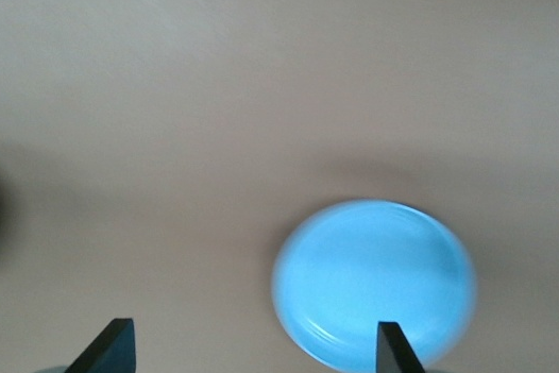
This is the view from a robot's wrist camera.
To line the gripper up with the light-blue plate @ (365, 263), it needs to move 9.8 centimetres right.
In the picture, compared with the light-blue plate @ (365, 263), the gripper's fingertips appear lower.
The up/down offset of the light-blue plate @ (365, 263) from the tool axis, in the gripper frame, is 6.3 centimetres down.
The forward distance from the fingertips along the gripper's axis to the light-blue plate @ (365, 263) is 27.2 centimetres.
